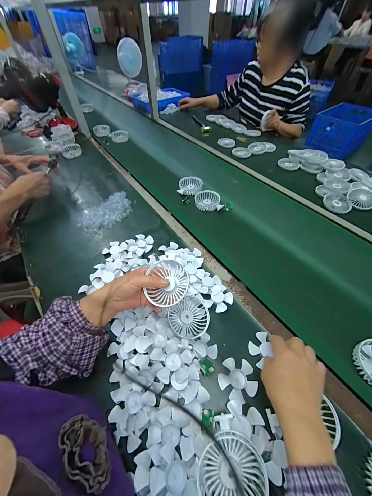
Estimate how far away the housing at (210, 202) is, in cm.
70.9
